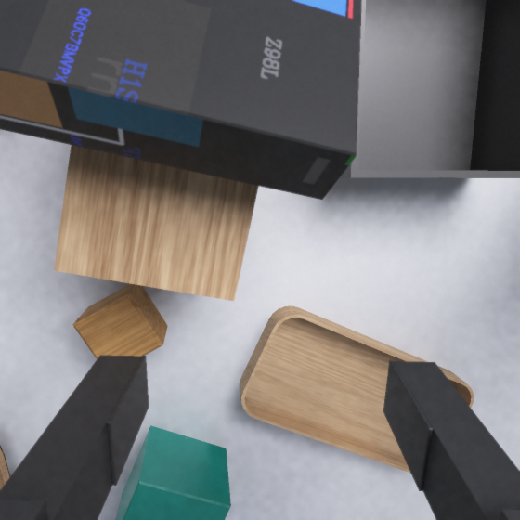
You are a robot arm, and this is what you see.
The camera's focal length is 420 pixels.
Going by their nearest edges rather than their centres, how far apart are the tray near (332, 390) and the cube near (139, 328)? 5.3 cm
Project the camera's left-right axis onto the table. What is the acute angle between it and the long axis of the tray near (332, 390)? 25°
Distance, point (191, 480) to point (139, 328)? 8.7 cm
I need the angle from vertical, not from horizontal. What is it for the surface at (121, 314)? 90°
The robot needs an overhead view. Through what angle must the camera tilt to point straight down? 13°
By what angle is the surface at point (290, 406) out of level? 0°
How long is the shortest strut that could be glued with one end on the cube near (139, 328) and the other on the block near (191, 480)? 5.0 cm
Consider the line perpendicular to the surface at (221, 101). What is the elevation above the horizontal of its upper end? 59°
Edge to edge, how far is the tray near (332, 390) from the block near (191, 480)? 3.3 cm
